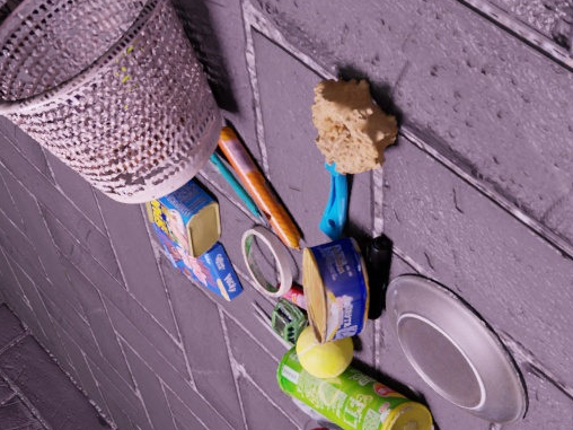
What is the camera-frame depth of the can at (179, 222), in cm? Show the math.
Edge pixels: (173, 191), (205, 252)
Actual size across the line of sight ≈ 8.6 cm
Size in pixels = √((205 − 173)² + (252 − 191)²) = 69 px
Focal length ≈ 1040 px
Distance from the camera = focal length × actual size ÷ size in pixels = 1040 × 8.6 ÷ 69 = 129.6 cm
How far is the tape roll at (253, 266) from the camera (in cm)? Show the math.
Edge pixels: (259, 226), (277, 297)
Actual size across the line of sight ≈ 8.6 cm
Size in pixels = √((277 − 259)² + (297 − 226)²) = 73 px
Distance from the camera = focal length × actual size ÷ size in pixels = 1040 × 8.6 ÷ 73 = 122.5 cm
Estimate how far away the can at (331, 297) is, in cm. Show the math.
Edge pixels: (327, 242), (342, 339)
Actual size across the line of sight ≈ 9.9 cm
Size in pixels = √((342 − 327)² + (339 − 242)²) = 98 px
Distance from the camera = focal length × actual size ÷ size in pixels = 1040 × 9.9 ÷ 98 = 105.1 cm
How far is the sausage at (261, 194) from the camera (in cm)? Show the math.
Edge pixels: (220, 131), (298, 250)
Actual size across the line of sight ≈ 15.2 cm
Size in pixels = √((298 − 220)² + (250 − 131)²) = 142 px
Distance from the camera = focal length × actual size ÷ size in pixels = 1040 × 15.2 ÷ 142 = 111.3 cm
